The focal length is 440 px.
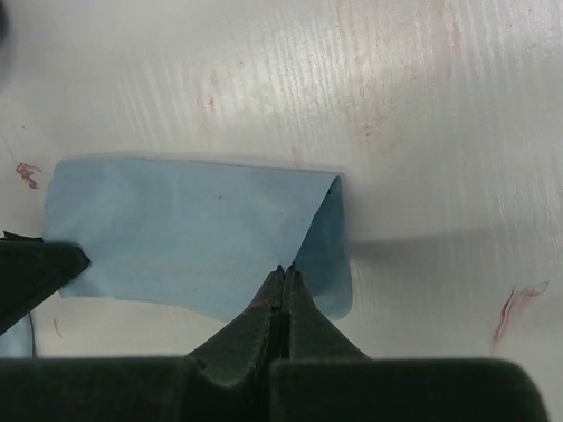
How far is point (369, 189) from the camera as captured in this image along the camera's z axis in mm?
152

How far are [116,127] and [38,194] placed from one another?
0.229 ft

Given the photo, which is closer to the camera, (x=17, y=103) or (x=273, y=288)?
(x=273, y=288)

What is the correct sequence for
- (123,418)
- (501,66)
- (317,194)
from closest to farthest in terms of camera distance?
(123,418) → (501,66) → (317,194)

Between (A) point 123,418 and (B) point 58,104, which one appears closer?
(A) point 123,418

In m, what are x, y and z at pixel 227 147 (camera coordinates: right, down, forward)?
(-0.021, -0.024, 0.173)

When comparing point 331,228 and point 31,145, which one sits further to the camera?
point 31,145

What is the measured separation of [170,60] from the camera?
0.173 m

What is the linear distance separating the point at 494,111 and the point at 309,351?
0.309 ft

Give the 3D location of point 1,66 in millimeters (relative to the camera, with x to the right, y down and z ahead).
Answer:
(-133, -69, 215)

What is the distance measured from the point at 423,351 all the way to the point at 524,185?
0.071 meters

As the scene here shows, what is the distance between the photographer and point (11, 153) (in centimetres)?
23.0

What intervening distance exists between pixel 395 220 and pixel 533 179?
0.147ft

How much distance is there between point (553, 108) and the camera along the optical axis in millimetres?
121

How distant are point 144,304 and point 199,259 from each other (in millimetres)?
57

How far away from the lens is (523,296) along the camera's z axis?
13.9cm

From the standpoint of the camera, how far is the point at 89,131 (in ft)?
0.664

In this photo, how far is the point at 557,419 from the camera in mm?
144

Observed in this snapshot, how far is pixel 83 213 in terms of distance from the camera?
197 mm

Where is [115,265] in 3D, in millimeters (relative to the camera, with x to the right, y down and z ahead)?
(-73, 24, 195)

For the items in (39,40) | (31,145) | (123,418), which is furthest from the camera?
(31,145)

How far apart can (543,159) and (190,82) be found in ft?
0.415

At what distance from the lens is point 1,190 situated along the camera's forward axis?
0.243 m
